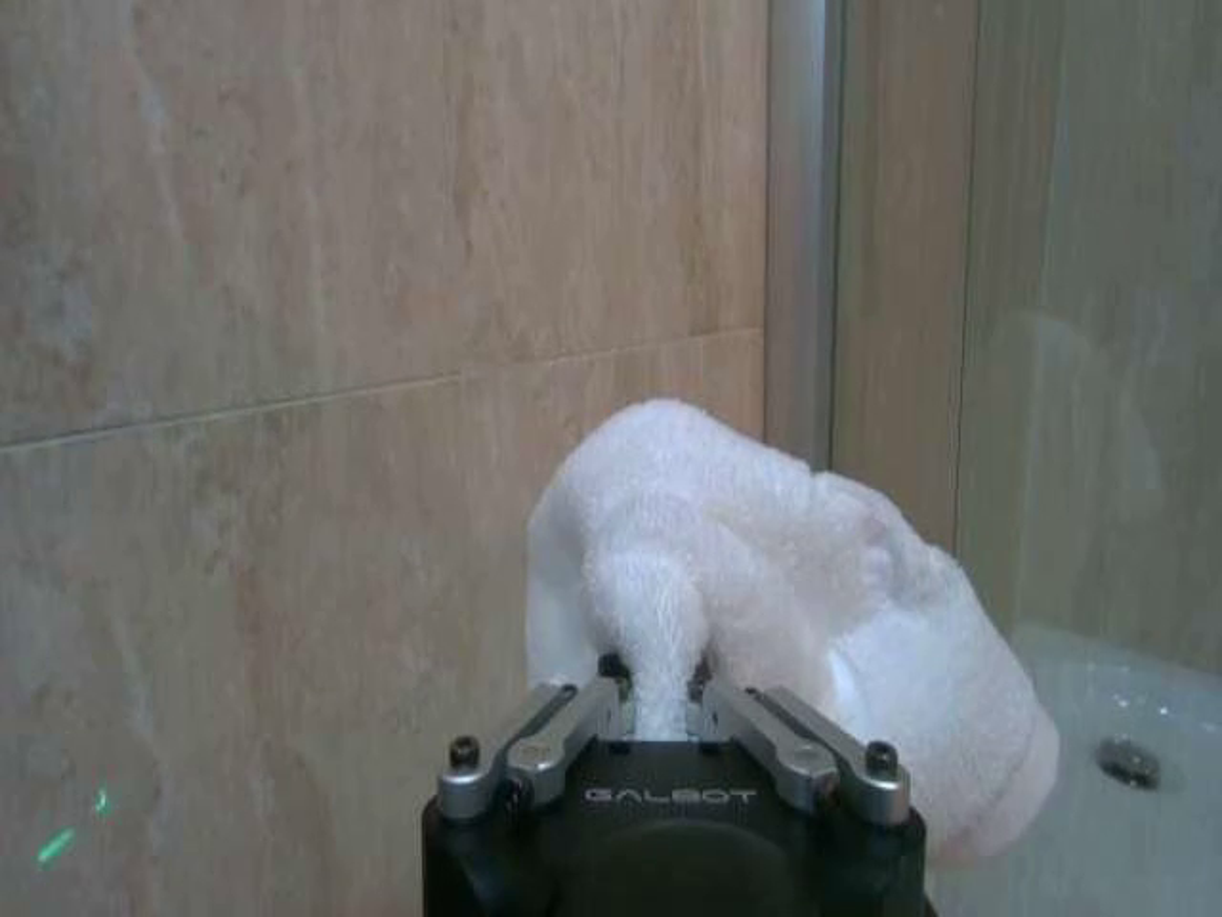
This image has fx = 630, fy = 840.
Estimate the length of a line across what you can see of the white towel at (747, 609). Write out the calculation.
True span ~ 19.8 cm
Opposite edges: (535, 512), (1056, 751)
Span in pixels = sqrt((1056 - 535)**2 + (751 - 512)**2) = 573 px
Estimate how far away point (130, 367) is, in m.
0.204
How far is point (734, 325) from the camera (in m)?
0.421
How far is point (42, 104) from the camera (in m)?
0.184
